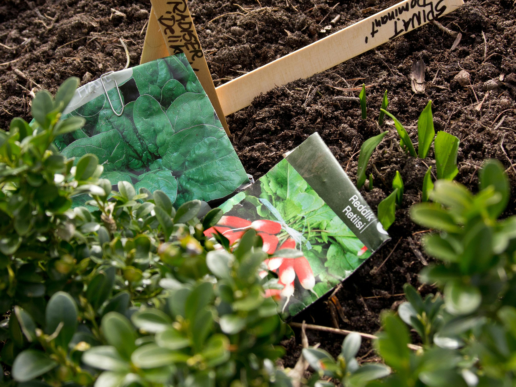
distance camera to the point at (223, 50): 0.478 meters
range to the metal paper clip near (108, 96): 0.375 meters
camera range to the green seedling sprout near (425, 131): 0.333 meters
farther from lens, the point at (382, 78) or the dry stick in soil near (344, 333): the point at (382, 78)
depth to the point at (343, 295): 0.320 meters
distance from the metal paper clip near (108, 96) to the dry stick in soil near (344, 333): 0.244 meters
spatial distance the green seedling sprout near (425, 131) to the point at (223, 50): 0.230 meters
